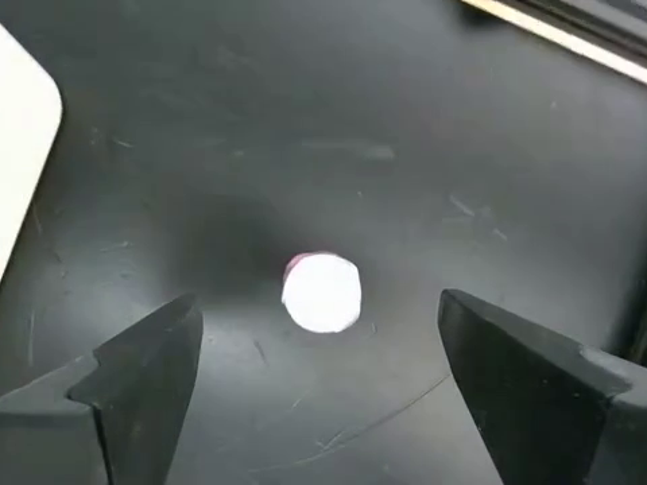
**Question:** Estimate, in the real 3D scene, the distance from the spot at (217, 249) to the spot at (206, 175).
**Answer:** Around 1.4 inches

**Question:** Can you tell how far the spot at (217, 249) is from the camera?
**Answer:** Around 8.1 inches

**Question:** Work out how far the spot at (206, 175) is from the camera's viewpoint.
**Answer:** Around 8.0 inches

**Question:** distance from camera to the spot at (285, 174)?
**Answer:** Around 8.2 inches

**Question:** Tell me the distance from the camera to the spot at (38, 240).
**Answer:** Around 7.7 inches

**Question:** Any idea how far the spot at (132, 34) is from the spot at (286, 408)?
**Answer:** Around 7.6 inches

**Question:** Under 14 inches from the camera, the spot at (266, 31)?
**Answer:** Yes

